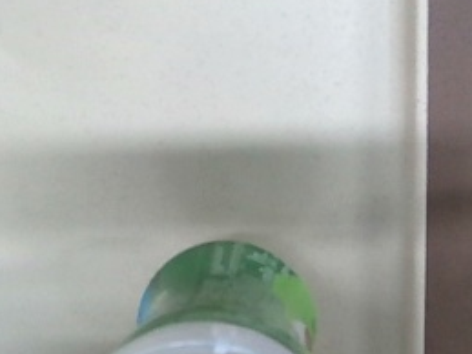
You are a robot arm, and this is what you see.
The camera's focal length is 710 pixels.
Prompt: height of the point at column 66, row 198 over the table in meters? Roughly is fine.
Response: 0.00 m

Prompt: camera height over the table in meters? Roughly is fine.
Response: 0.23 m

